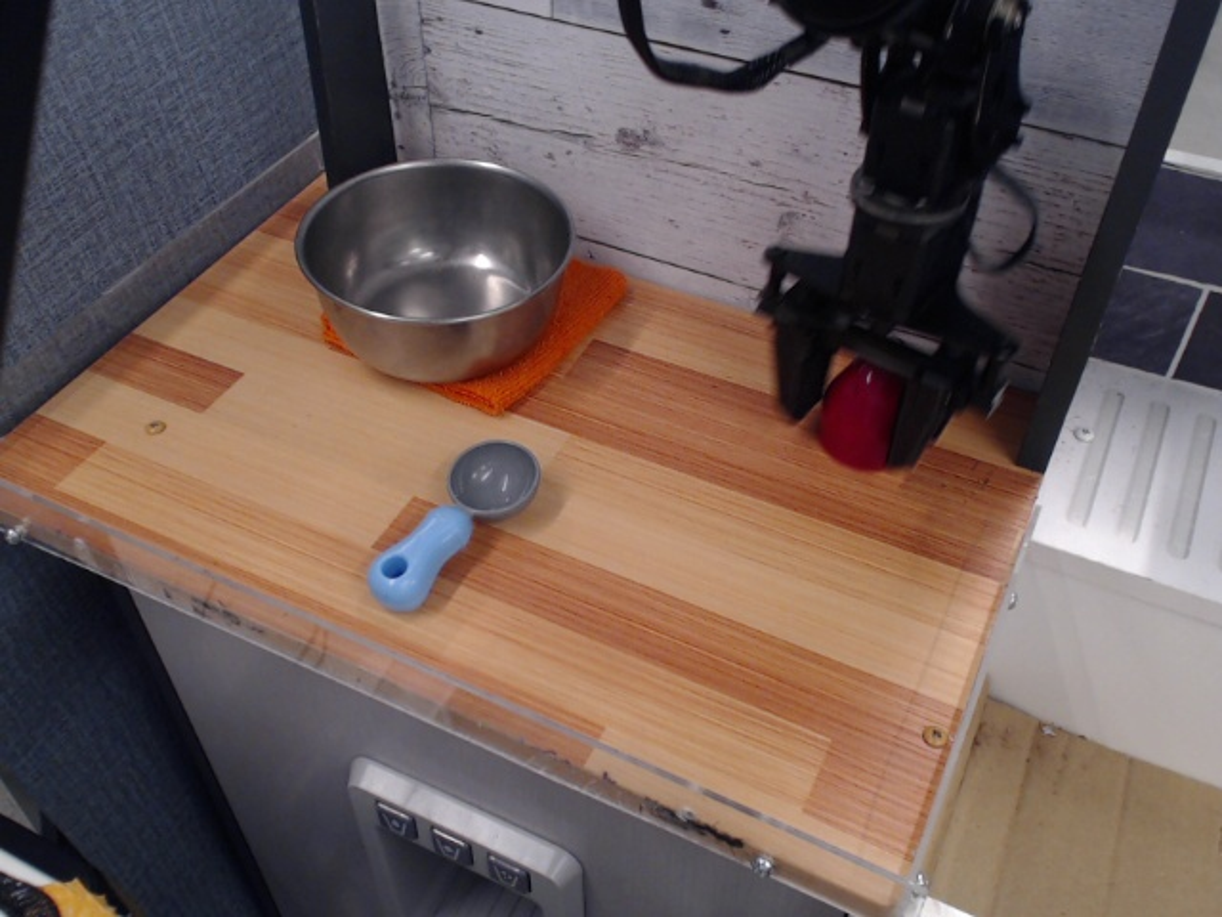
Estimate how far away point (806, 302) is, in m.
0.450
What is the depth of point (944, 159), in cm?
37.5
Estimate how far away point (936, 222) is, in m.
0.388
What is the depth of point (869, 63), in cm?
37.6
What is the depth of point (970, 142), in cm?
37.0
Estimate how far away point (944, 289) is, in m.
0.435
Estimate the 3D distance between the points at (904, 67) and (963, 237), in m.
0.067
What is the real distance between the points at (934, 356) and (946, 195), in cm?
6.7
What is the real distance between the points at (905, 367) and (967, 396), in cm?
2.5
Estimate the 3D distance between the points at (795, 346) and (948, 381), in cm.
6.3
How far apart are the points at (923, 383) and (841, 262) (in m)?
0.059
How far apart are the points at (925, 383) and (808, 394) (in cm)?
6.5
